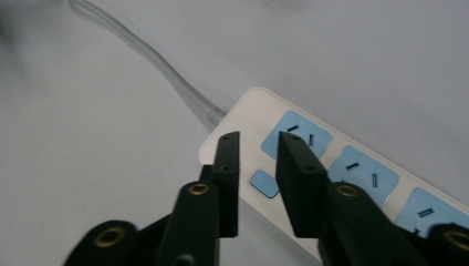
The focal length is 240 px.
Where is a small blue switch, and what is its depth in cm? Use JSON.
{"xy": [264, 183], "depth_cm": 14.7}
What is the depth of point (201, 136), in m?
0.197
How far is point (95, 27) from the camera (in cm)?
26.8
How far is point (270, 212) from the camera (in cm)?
14.1
